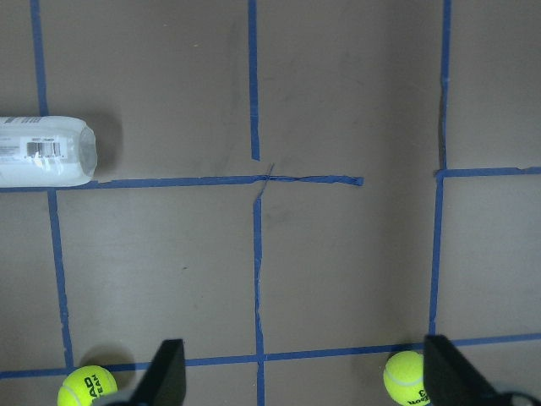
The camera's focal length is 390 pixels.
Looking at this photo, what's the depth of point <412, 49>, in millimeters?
474 millimeters from the camera.
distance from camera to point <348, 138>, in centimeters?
48.4 centimeters from the camera.
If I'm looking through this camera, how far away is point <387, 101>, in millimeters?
Depth: 482 millimeters.
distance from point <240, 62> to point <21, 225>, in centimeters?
That's roughly 32.5 centimeters.
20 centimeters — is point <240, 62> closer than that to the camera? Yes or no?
No.
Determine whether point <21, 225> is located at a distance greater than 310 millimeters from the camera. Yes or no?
Yes.
